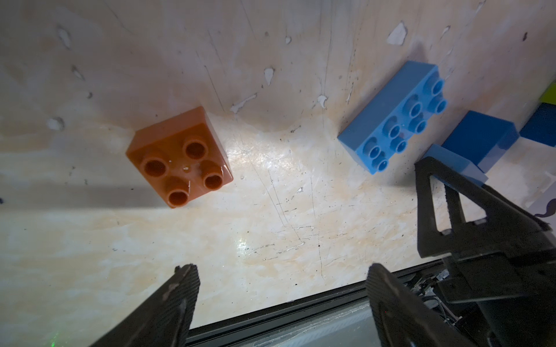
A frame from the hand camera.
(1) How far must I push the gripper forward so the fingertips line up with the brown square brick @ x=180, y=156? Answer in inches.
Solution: Approximately 0.4 inches
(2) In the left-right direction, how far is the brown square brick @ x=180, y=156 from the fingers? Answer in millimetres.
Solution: Left by 41 millimetres
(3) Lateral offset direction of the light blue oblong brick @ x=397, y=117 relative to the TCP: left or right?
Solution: Right
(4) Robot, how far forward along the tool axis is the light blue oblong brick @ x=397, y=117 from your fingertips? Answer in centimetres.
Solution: Approximately 5.5 centimetres
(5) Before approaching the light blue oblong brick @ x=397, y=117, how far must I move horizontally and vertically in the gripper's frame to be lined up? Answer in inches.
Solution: Right by 2.8 inches, up by 2.4 inches
